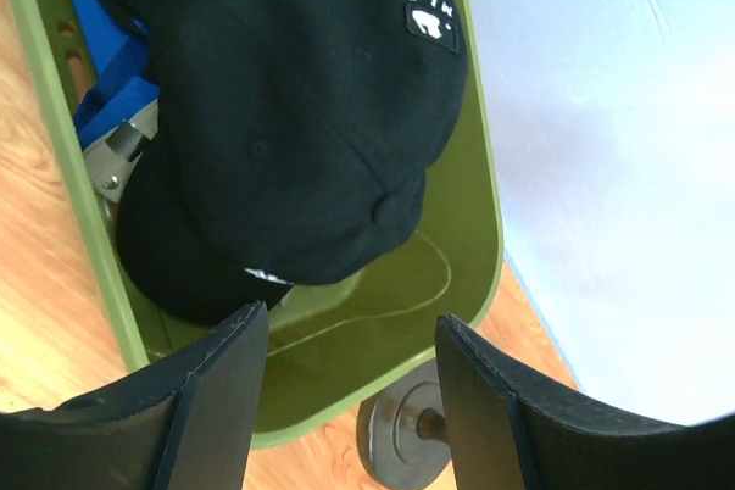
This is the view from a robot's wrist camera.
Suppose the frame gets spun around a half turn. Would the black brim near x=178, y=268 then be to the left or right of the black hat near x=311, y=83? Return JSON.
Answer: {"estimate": "right"}
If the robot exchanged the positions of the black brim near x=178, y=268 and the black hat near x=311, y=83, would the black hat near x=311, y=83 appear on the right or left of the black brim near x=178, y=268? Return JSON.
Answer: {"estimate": "left"}
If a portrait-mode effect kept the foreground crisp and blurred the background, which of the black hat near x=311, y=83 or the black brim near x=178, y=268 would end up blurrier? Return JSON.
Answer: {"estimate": "the black brim"}
